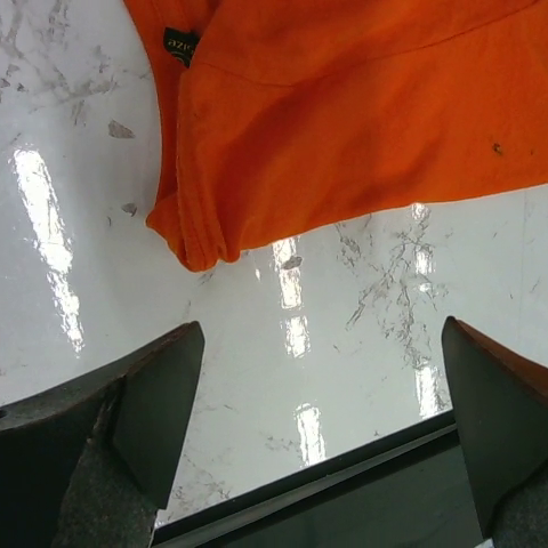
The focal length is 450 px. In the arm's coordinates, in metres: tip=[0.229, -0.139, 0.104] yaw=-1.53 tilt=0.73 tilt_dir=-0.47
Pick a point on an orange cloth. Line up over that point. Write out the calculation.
Orange cloth: pixel (316, 113)
Where the gripper would land: (249, 269)
Error right in the image ≈ 0.032 m
Error up in the image ≈ 0.077 m
Image right, in the arm's axes = (cos(yaw), sin(yaw)) = (cos(-1.53), sin(-1.53)) = (0.041, -0.999)
Image up, in the arm's axes = (-sin(yaw), cos(yaw)) = (0.999, 0.041)
Move = error right * image right + error up * image up = 0.032 * (0.041, -0.999) + 0.077 * (0.999, 0.041) = (0.078, -0.029) m
Goal = tip + move = (0.229, -0.139) + (0.078, -0.029) = (0.307, -0.168) m
Distance to move = sqrt(0.078^2 + (-0.029)^2) = 0.083 m
Lined up before moving (within 0.02 m)? 0.083 >= 0.02, so no
